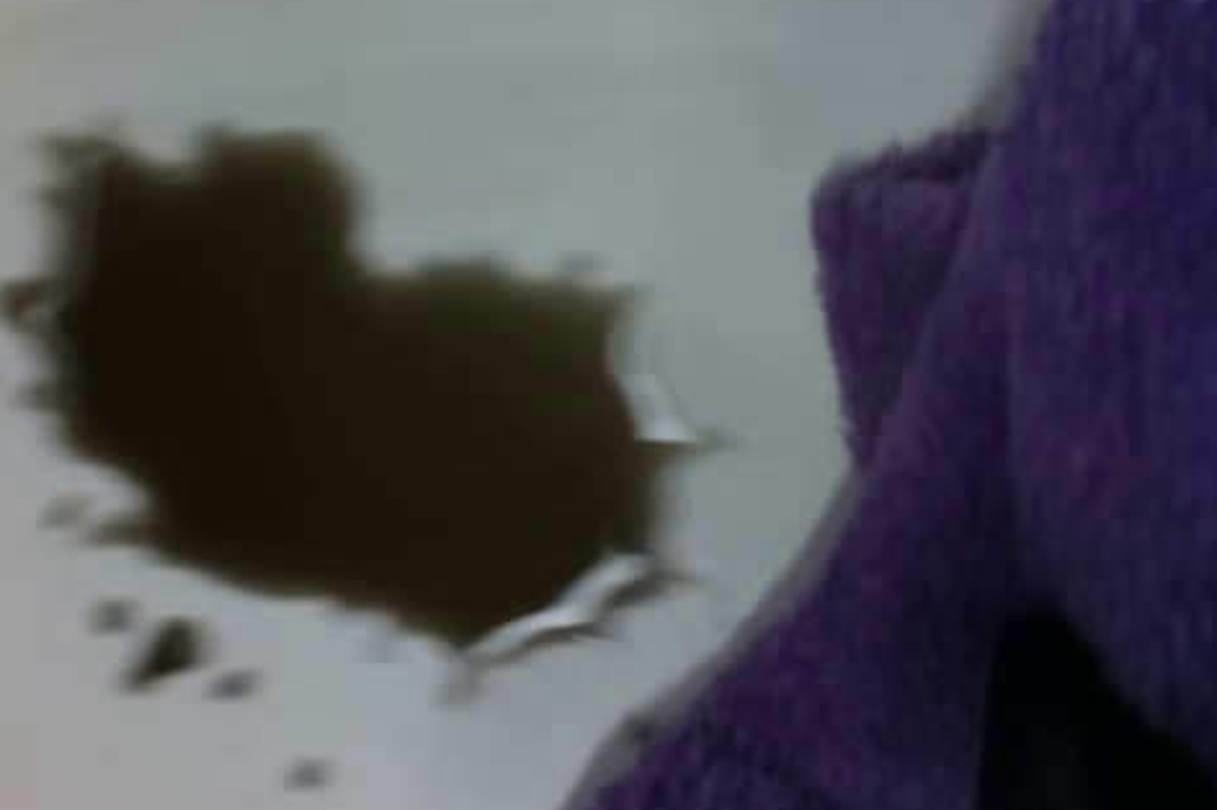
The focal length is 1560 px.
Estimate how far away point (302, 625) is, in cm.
15.3
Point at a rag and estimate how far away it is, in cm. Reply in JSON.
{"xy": [1151, 321], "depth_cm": 11.4}
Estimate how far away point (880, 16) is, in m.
0.131
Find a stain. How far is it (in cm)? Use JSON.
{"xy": [354, 408], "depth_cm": 14.8}
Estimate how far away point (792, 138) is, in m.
0.134
